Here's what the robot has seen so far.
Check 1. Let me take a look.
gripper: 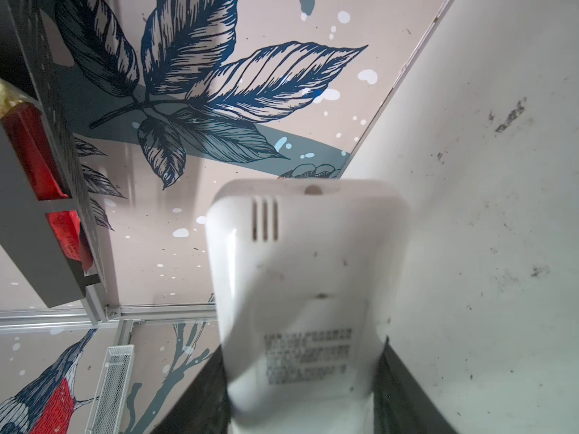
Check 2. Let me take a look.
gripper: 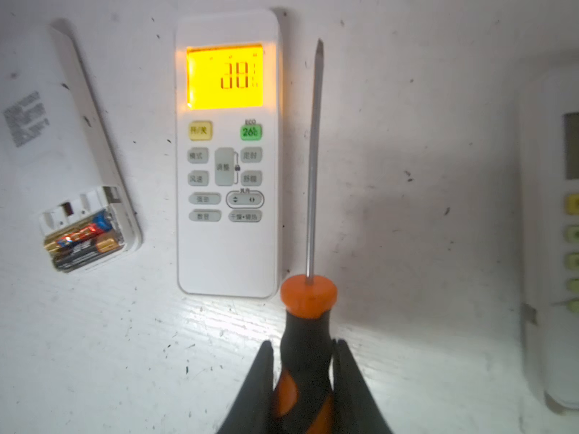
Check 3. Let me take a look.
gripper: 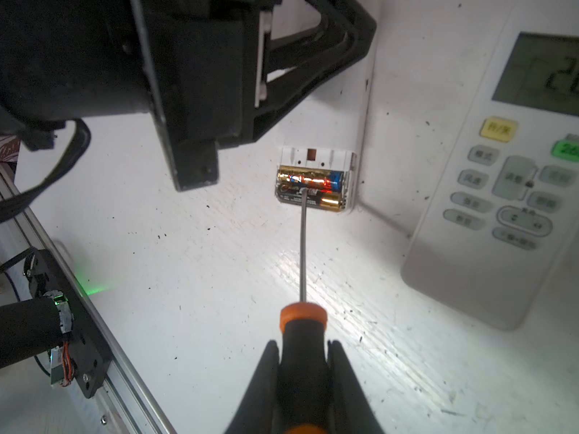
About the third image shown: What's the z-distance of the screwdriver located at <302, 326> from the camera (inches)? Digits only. 3
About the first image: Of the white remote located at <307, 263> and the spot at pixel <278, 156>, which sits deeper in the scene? spot at pixel <278, 156>
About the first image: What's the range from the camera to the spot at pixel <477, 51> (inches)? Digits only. 8
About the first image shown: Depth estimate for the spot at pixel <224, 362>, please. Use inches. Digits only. 3
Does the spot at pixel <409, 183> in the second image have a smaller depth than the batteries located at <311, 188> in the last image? Yes.
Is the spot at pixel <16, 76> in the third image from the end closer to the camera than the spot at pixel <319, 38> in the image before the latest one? No.
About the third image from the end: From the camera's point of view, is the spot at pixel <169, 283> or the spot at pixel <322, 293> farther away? spot at pixel <169, 283>
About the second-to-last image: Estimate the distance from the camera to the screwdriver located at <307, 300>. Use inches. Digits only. 3
